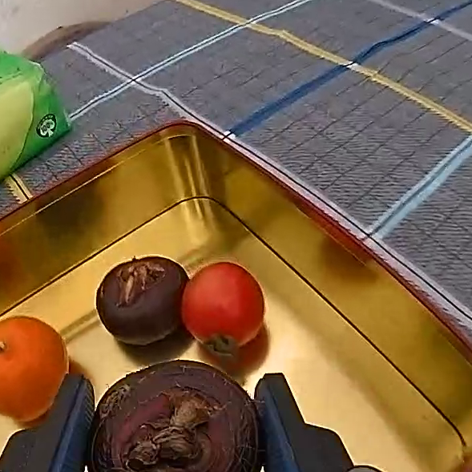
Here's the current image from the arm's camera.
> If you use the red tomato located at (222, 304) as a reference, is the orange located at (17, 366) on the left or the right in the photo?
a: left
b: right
a
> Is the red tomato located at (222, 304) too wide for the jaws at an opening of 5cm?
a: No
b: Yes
a
